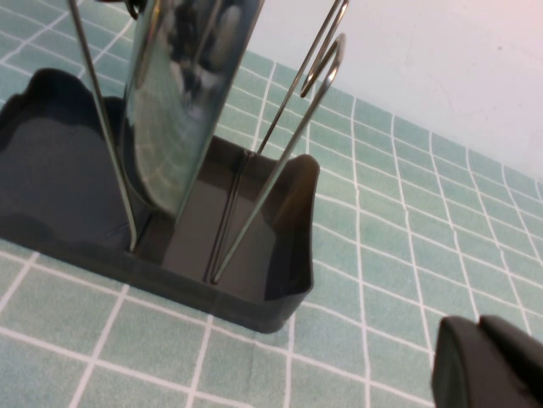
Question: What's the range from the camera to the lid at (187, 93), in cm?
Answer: 18.7cm

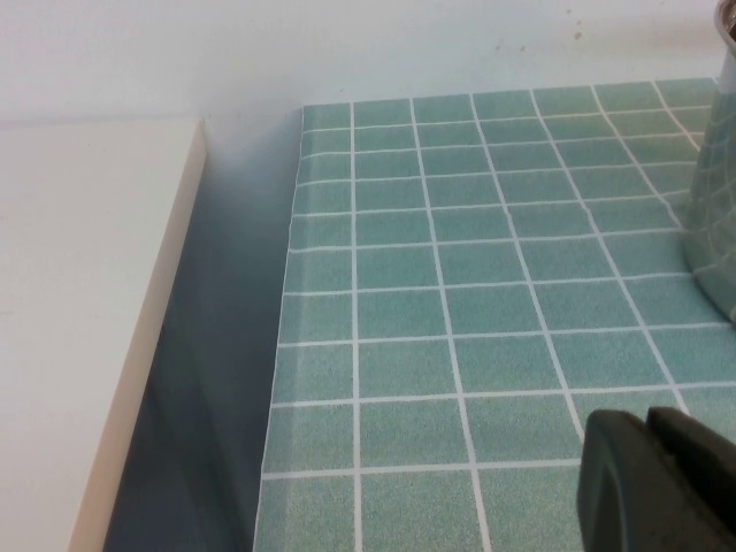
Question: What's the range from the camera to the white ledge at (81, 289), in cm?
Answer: 44.6cm

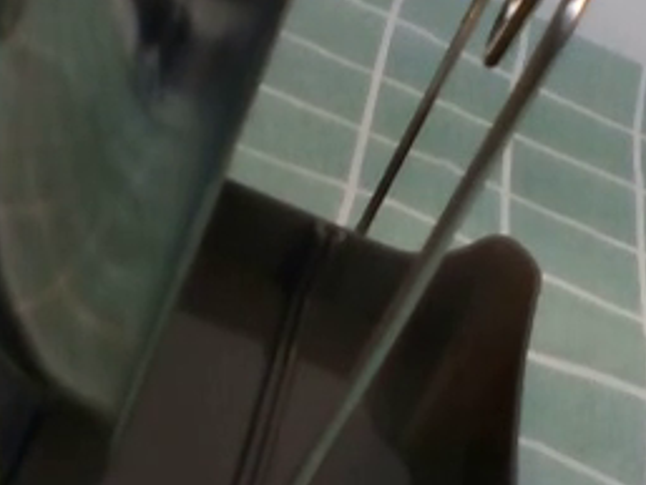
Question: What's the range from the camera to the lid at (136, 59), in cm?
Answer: 19.2cm

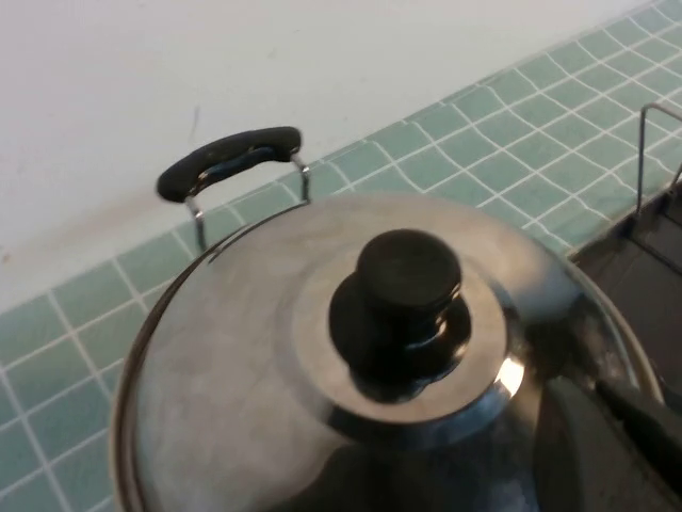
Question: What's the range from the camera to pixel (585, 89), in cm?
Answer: 75.9cm

